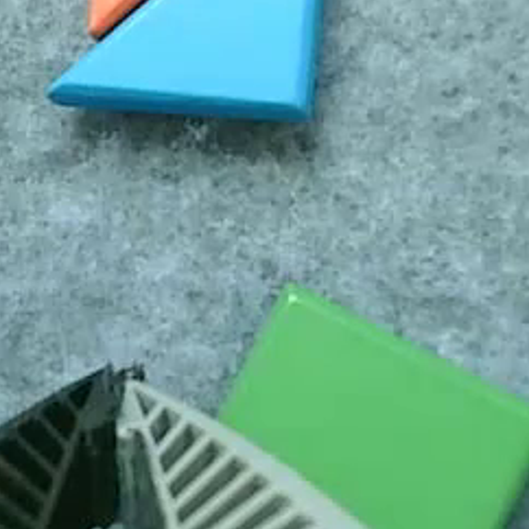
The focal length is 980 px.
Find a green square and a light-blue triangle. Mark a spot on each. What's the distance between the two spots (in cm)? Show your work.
Green square: at (427, 451), depth ~ 11.8 cm
Light-blue triangle: at (224, 44), depth ~ 12.5 cm
Gap across the image ~ 5.5 cm
Depth gap = 12.5 - 11.8 = 0.7 cm
Distance = sqrt(gap across the image**2 + depth gap**2) = sqrt(5.5**2 + 0.7**2) = 5.5 cm
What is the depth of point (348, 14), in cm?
13.1
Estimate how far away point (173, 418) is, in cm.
11.8
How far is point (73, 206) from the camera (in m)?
0.14
